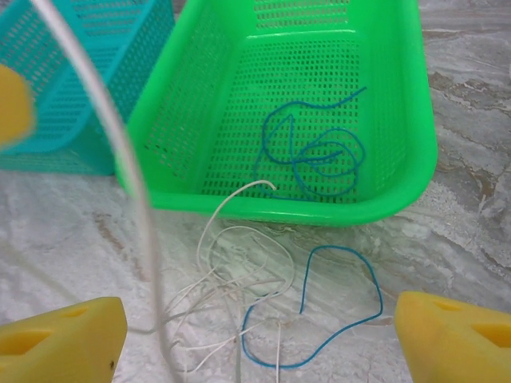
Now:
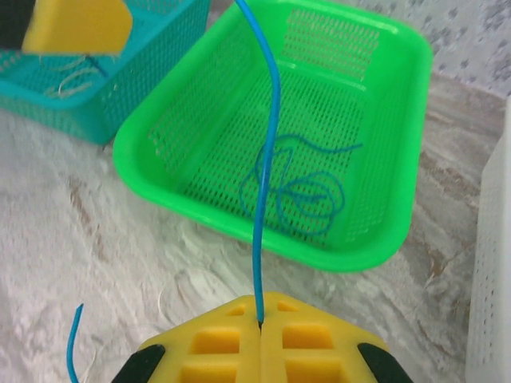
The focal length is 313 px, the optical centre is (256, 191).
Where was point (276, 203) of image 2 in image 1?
[294, 174]
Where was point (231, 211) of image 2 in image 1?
[252, 196]
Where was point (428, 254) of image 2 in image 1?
[472, 176]
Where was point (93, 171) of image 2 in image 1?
[112, 201]
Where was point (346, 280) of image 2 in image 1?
[389, 230]
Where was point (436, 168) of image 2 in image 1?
[455, 85]
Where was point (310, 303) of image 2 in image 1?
[359, 264]
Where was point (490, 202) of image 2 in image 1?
out of view
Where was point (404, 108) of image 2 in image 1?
[397, 31]
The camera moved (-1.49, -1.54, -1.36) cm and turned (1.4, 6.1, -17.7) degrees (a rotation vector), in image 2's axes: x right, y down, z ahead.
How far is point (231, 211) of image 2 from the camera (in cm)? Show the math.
Same point in image 1: (252, 196)
Lens distortion: small
With the camera's turn undone = (252, 196) rotated by (-1.4, -6.1, 17.7) degrees = (216, 197)
Shift in x = 216 - 231 = -15 px
Pixels from centre = 216 - 256 = -40 px
Depth = (focal length * move right - pixels from centre * move ahead) / shift = (313 * (-1.49) - (-40) * (-1.36)) / (-15) = (-466.37 - 54.4) / (-15) = -520.77 / (-15) = 34.7 cm
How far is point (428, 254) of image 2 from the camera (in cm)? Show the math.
Same point in image 1: (472, 176)
Lens distortion: small
With the camera's turn undone = (472, 176) rotated by (-1.4, -6.1, 17.7) degrees = (420, 242)
Shift in y = 242 - 254 = -12 px
Pixels from centre = 242 - 191 = 51 px
Depth = (focal length * move down - pixels from centre * move ahead) / shift = (313 * (-1.54) - 51 * (-1.36)) / (-12) = (-482.02 - (-69.36)) / (-12) = -412.66 / (-12) = 34.4 cm
